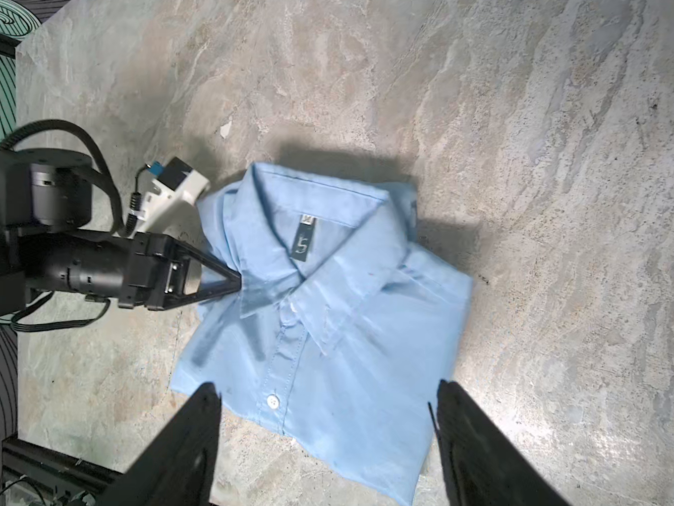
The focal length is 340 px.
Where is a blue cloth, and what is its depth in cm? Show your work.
Location: (337, 332)
Opposite edges: (287, 435), (353, 181)
Apparent size = sqrt((353 - 287)**2 + (435 - 181)**2) = 262 px
Real size ~ 20.7 cm
Depth = focal length * real size / apparent size = 340 * 20.7 / 262 = 26.9 cm
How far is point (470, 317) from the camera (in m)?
0.265
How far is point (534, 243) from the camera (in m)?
0.248
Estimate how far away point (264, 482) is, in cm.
35.2
